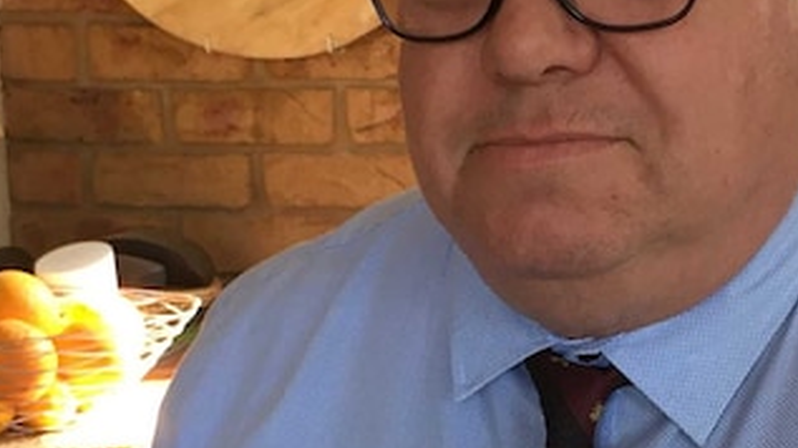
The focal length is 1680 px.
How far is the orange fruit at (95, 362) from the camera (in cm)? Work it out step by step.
Opposite edges: (83, 302), (83, 410)
Physical size ≈ 10.7 cm
Size in the image = 410 − 302 = 108 px
Depth = focal length × physical size ÷ size in the image = 1680 × 10.7 ÷ 108 = 166.4 cm
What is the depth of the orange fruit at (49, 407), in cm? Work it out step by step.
Opposite edges: (18, 426), (75, 397)
Physical size ≈ 6.2 cm
Size in the image = √((75 − 18)² + (426 − 397)²) = 64 px
Depth = focal length × physical size ÷ size in the image = 1680 × 6.2 ÷ 64 = 162.8 cm
